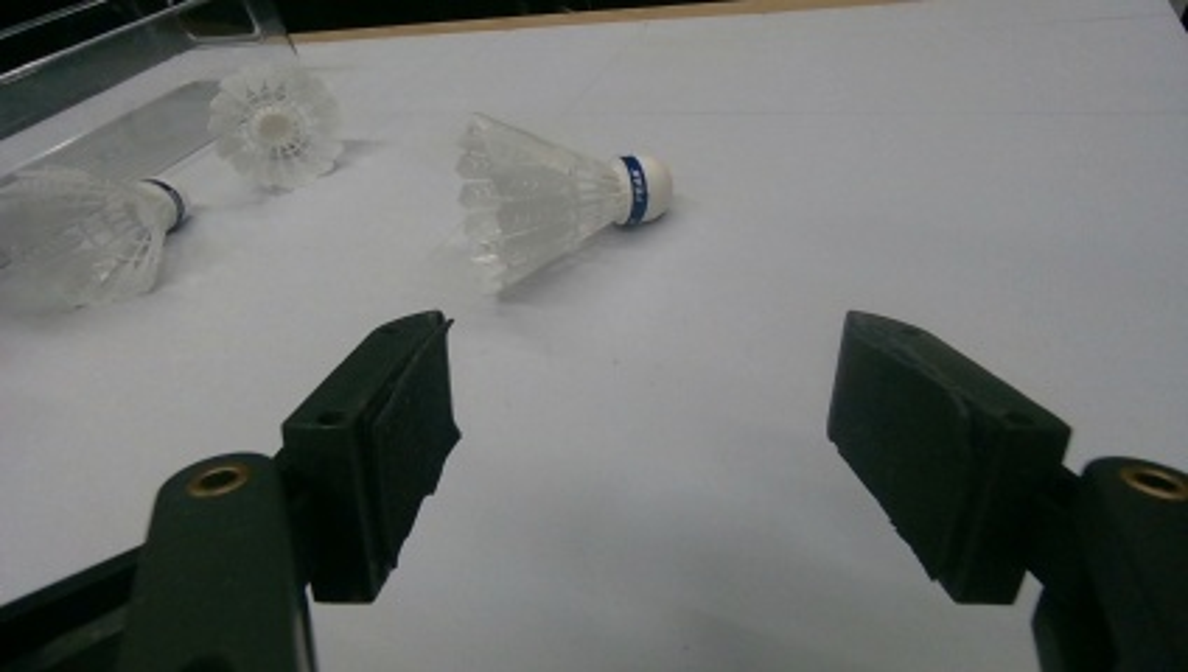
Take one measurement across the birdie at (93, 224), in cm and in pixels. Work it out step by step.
Physical size ≈ 5.9 cm
Endpoints: (93, 177), (93, 303)
Size in pixels = 303 − 177 = 126 px
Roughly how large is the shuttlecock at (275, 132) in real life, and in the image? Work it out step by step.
Physical size ≈ 6.1 cm
Endpoints: (275, 65), (275, 186)
Size in pixels = 186 − 65 = 121 px
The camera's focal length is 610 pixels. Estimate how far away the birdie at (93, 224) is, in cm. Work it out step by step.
Depth = focal length × physical size ÷ size in pixels = 610 × 5.9 ÷ 126 = 28.6 cm
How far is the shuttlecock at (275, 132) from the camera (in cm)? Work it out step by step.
Depth = focal length × physical size ÷ size in pixels = 610 × 6.1 ÷ 121 = 30.8 cm
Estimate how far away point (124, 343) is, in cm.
24.4
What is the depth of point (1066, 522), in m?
0.064
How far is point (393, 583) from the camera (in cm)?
14.6
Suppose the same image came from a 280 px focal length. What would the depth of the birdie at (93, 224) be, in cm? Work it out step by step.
Depth = focal length × physical size ÷ size in pixels = 280 × 5.9 ÷ 126 = 13.1 cm
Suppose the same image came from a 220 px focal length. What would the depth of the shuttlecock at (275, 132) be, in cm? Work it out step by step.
Depth = focal length × physical size ÷ size in pixels = 220 × 6.1 ÷ 121 = 11.1 cm
